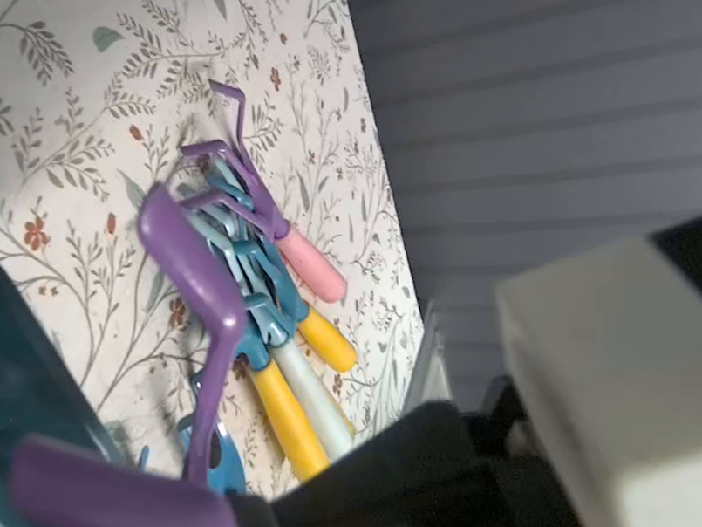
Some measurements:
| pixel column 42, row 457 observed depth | 6.8 cm |
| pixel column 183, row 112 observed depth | 32.5 cm |
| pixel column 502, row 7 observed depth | 62.6 cm |
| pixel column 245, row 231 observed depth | 34.3 cm |
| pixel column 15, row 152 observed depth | 21.2 cm |
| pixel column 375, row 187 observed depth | 63.6 cm |
